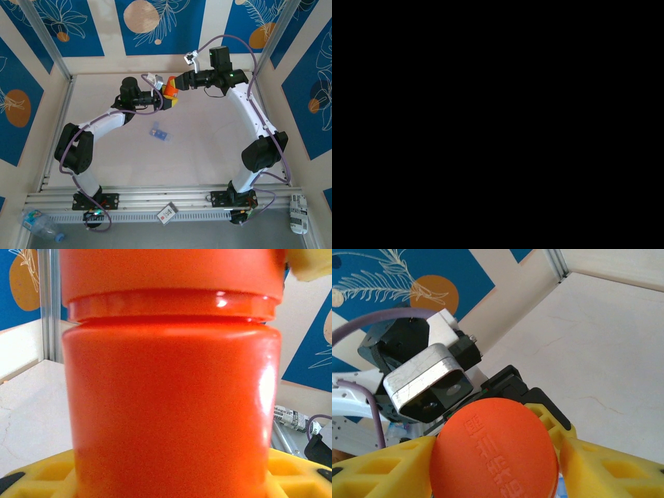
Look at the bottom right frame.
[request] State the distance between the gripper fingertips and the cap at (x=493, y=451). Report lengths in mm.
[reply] I'd put it at 17 millimeters.
